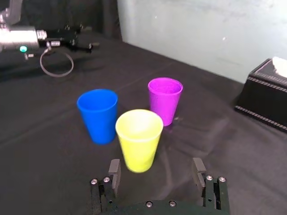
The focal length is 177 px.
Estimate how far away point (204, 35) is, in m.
0.805
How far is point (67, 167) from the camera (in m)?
0.277
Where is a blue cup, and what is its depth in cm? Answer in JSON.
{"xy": [98, 115], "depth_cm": 26.6}
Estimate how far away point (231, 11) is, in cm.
68.8
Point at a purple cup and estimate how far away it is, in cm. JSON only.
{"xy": [165, 99], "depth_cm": 30.7}
